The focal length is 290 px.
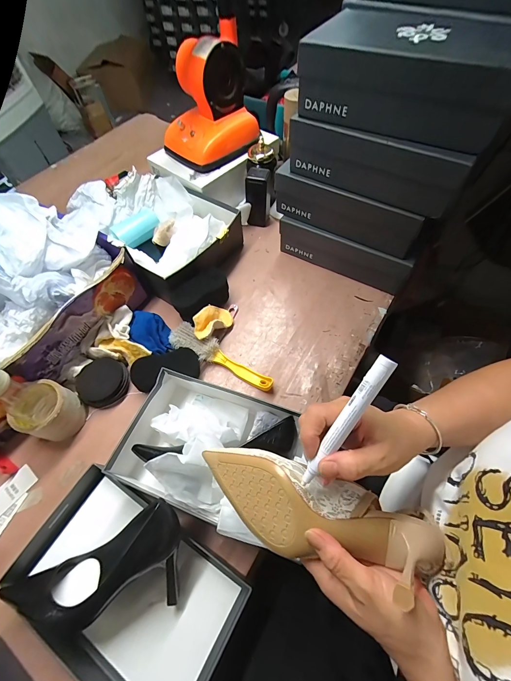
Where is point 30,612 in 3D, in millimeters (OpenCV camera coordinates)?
(-284, 343, 369)

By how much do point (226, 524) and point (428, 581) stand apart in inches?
8.46

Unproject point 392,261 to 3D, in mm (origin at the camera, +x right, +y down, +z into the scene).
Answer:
(272, -158, 580)

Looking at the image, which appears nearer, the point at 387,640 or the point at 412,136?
the point at 387,640

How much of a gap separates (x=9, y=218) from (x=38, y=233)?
55 mm

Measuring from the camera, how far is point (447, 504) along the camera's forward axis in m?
0.28

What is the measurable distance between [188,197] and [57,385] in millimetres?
511

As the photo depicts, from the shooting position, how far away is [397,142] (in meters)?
0.44

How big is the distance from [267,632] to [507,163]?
0.98 meters

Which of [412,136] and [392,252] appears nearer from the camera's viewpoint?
[412,136]

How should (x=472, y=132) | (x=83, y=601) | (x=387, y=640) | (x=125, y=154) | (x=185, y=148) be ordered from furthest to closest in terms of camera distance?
(x=125, y=154) > (x=185, y=148) > (x=472, y=132) > (x=83, y=601) > (x=387, y=640)

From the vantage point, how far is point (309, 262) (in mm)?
704

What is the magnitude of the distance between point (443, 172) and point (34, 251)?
2.247 feet

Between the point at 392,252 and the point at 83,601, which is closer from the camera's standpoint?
the point at 83,601

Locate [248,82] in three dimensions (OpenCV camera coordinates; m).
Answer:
(-0.019, -0.737, 0.828)

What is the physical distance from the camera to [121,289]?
1.934ft

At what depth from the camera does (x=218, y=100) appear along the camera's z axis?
0.69m

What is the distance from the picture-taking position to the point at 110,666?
1.240 feet

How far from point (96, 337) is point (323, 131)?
556 millimetres

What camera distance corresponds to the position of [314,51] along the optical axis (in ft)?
1.35

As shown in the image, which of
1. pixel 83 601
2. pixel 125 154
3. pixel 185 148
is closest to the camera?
pixel 83 601

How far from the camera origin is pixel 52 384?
49.9 centimetres

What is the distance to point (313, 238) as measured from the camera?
0.64 m
